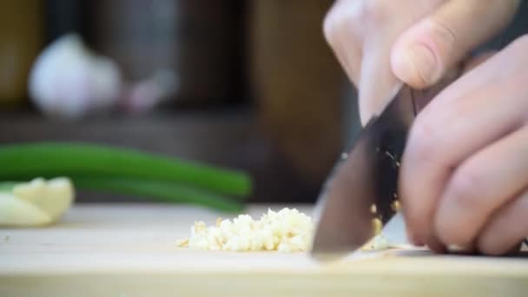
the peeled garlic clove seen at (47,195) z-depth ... 53.7cm
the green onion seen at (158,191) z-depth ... 61.4cm
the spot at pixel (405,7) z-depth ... 48.0cm
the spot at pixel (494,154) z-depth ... 41.5cm
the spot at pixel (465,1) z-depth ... 47.2cm
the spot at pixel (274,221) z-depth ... 44.8cm
